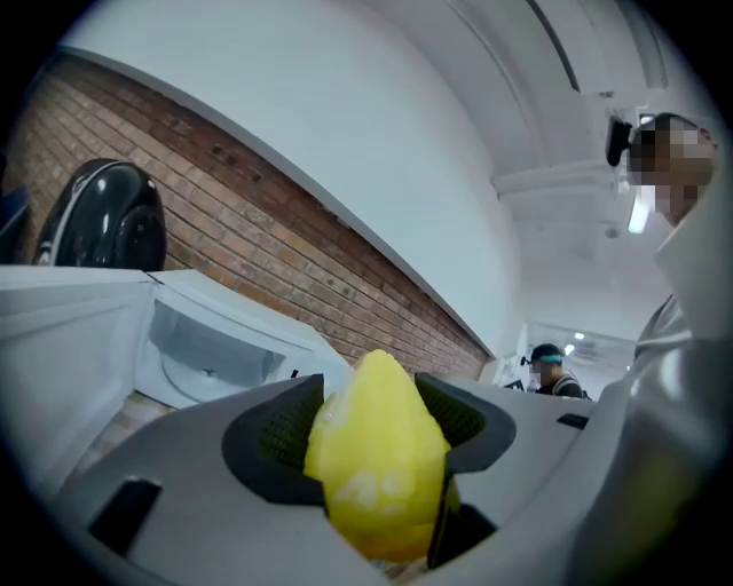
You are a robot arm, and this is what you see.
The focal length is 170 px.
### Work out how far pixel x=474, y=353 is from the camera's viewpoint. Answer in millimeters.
1736 mm

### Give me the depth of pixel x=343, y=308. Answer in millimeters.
735 mm

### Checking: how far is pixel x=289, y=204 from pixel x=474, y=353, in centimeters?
216.9 cm

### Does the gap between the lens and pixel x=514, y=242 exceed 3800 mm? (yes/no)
no

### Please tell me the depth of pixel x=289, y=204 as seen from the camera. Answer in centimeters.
55.4 cm

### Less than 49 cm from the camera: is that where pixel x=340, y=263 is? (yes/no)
no

